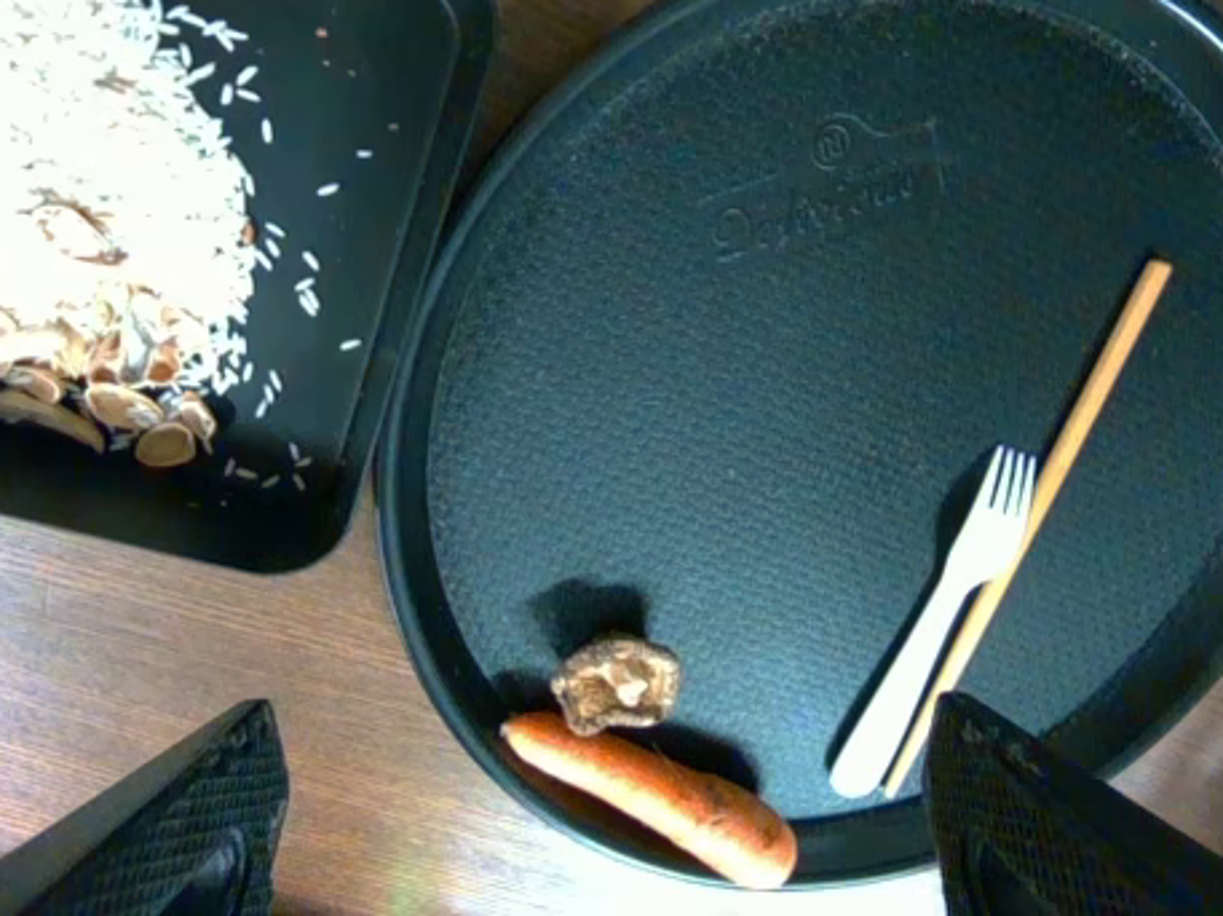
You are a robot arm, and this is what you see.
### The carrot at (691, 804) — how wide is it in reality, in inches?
1.0 in

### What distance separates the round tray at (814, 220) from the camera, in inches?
11.5 in

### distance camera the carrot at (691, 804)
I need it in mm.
333 mm

